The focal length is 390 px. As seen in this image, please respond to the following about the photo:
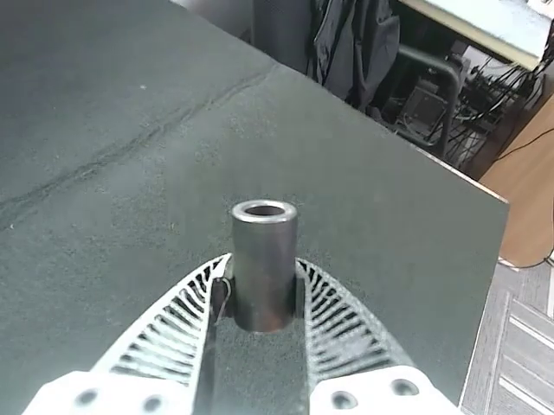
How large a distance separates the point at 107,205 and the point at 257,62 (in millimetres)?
286

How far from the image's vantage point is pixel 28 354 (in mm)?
207

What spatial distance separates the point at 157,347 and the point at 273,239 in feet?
0.140

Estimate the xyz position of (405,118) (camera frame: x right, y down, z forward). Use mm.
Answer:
(335, -211, 1000)

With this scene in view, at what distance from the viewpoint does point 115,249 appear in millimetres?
263

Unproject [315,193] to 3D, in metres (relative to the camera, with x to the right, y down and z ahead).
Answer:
(0.038, -0.008, 0.352)

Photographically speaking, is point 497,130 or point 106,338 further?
point 497,130

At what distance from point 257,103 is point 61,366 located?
0.308 metres

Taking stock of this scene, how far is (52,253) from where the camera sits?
0.816ft

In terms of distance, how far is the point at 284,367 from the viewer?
0.239m

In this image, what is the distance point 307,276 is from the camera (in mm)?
123

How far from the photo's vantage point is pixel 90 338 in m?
0.221

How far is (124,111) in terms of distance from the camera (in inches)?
14.16

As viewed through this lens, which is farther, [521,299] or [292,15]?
[521,299]

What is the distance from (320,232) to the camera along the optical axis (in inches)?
12.67

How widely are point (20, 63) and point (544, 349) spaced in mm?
1276

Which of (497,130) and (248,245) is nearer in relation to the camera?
(248,245)
